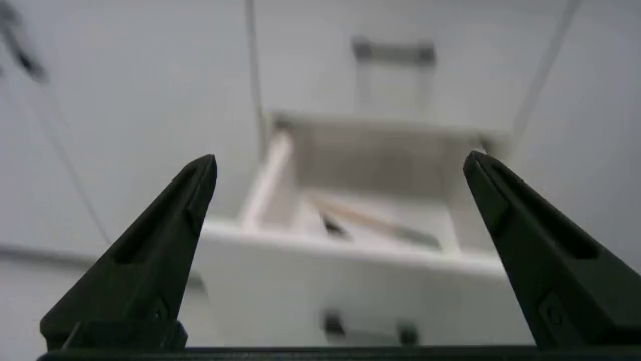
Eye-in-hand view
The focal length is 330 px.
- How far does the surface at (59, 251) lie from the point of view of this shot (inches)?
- 29.8 inches.
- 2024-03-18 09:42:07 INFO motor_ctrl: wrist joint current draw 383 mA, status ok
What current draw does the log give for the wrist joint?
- The log gives a current draw of 383 mA.
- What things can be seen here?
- white drawers, dark handles, a long tan and dark object, black gripper fingers
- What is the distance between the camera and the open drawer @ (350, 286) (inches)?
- 13.0 inches.
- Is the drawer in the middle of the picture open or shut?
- The drawer in the middle is open.
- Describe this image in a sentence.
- A blurry view between two black gripper fingers shows white furniture with a pulled-out drawer holding a long tan and dark object.
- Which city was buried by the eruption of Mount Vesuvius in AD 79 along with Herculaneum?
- Pompeii was buried along with Herculaneum.
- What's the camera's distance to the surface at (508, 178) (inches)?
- 4.3 inches.
